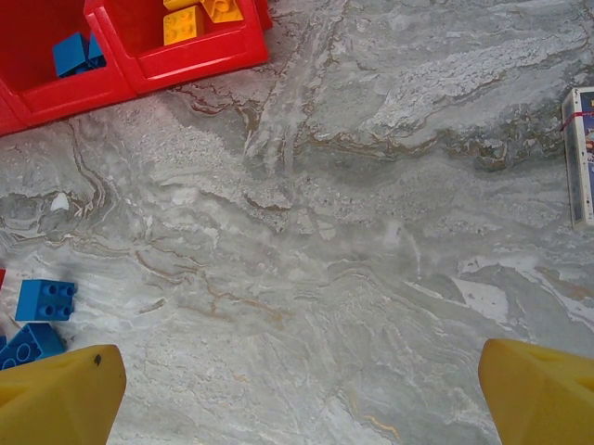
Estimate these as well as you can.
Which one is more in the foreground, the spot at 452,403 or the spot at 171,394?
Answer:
the spot at 452,403
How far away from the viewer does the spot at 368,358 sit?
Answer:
23.2 cm
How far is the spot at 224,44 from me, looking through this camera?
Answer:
27.9 cm
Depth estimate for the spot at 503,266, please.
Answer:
22.5 cm
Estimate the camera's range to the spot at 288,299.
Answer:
25.6 cm
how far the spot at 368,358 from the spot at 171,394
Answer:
14.5 cm
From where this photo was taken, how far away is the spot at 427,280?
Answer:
23.5 cm
